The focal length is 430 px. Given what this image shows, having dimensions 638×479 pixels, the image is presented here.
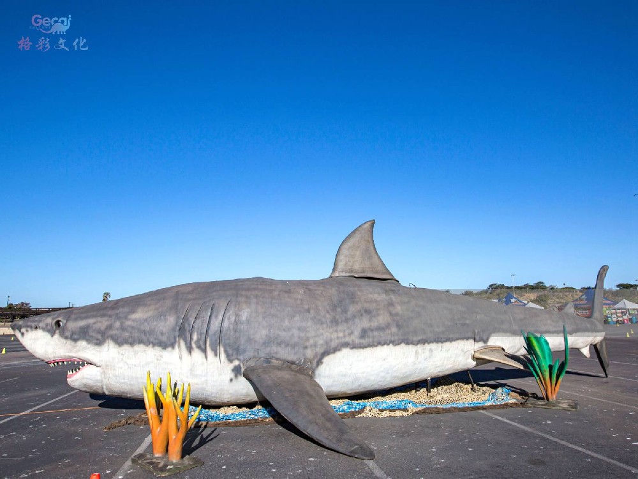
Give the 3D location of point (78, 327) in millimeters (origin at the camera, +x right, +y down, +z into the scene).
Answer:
(-3510, 1288, 6309)

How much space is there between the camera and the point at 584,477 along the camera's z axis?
4.49m

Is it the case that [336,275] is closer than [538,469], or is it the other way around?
[538,469]

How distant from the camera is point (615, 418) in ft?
22.9

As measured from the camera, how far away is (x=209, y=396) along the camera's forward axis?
623 centimetres

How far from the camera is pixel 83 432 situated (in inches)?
251

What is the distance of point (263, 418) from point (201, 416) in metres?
1.00

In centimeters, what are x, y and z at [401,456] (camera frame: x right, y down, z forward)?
(98, 259, 516)

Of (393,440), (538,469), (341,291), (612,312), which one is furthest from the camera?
(612,312)

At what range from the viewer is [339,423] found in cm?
482

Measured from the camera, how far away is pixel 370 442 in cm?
569

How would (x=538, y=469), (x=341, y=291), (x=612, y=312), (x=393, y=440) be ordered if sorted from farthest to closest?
1. (x=612, y=312)
2. (x=341, y=291)
3. (x=393, y=440)
4. (x=538, y=469)

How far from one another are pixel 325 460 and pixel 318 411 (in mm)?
601

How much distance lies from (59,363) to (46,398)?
12.0 feet

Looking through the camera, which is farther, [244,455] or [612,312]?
[612,312]

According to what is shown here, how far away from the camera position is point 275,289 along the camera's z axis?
695cm

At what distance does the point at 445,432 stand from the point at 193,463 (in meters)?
3.48

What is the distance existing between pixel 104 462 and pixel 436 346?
514 centimetres

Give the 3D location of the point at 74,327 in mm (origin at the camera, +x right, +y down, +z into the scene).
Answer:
(-3570, 1289, 6316)

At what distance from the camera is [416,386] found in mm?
9195

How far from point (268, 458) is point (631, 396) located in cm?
786

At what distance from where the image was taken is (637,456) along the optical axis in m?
5.16

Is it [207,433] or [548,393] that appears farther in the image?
[548,393]
